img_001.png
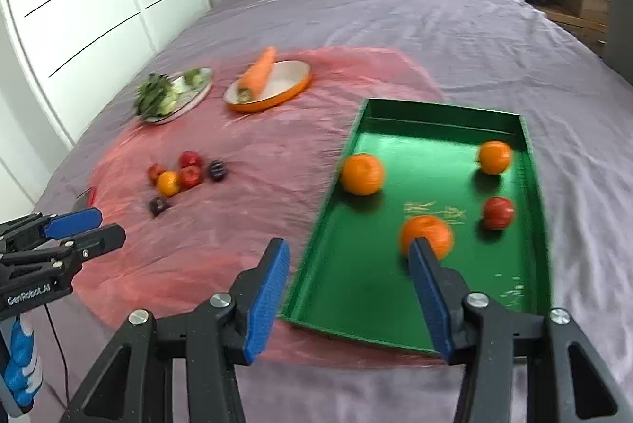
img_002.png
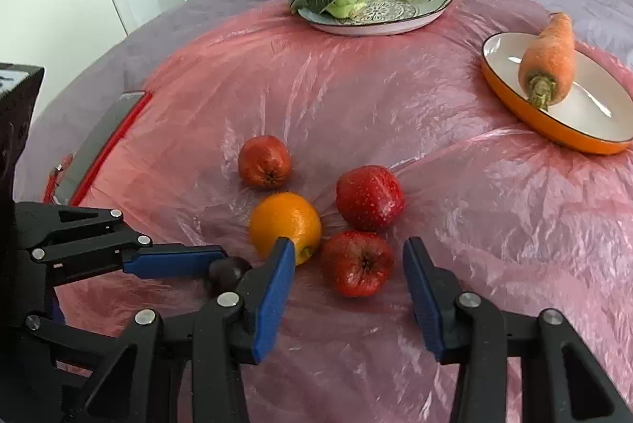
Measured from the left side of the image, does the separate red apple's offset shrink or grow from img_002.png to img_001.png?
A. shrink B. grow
B.

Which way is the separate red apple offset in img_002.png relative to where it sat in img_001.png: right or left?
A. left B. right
A.

